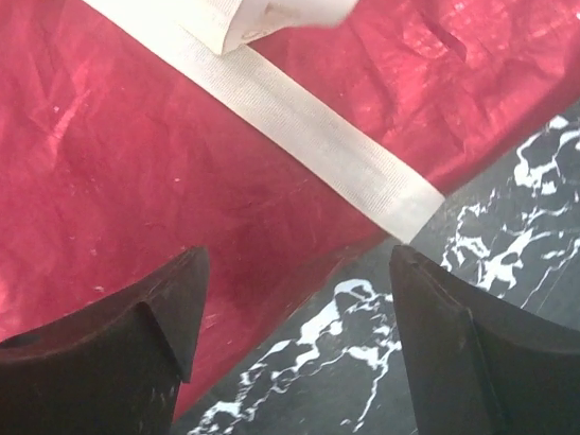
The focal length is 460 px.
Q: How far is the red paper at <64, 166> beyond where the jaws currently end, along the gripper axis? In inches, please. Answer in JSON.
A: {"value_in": 2.2}
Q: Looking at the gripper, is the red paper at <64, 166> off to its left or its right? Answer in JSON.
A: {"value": "left"}
